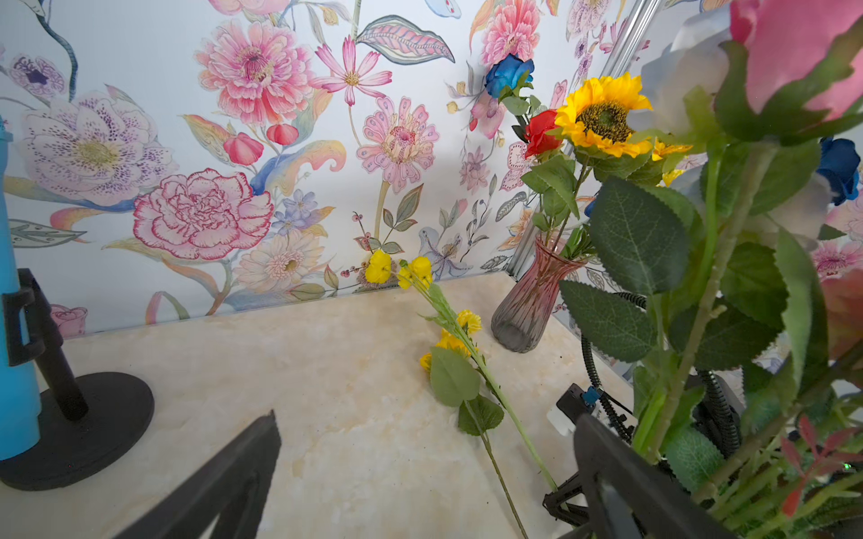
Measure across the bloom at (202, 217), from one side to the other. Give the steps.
Physical size: about 12.3 cm
Opposite edges: (201, 258), (205, 169)
Size in pixels = sqrt((205 - 201)^2 + (258 - 169)^2) = 89 px
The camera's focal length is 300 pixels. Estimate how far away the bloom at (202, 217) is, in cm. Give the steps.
Distance = focal length * physical size / size in pixels = 300 * 12.3 / 89 = 41.5 cm
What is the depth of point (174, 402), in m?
0.360
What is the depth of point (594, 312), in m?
0.169
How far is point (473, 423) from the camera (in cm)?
44.2
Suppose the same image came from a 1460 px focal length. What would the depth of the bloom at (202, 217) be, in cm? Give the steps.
Distance = focal length * physical size / size in pixels = 1460 * 12.3 / 89 = 201.8 cm
